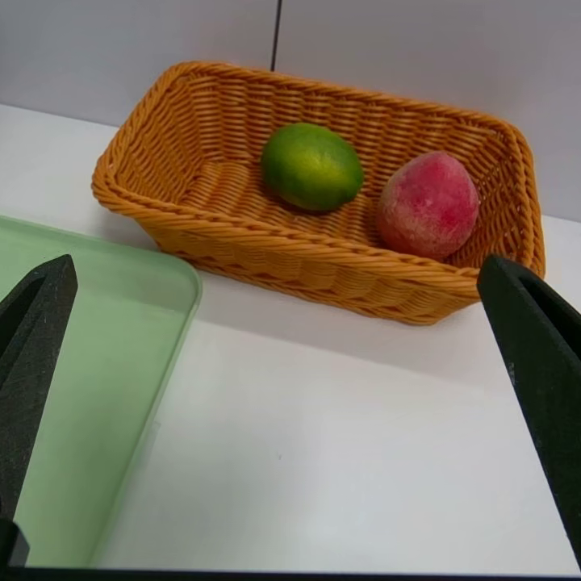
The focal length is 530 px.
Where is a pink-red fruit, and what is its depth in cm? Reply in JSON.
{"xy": [428, 196], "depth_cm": 36.6}
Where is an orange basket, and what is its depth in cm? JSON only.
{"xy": [177, 176], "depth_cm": 44.7}
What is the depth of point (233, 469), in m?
0.313
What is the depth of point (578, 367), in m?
0.083
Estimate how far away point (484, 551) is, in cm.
28.9
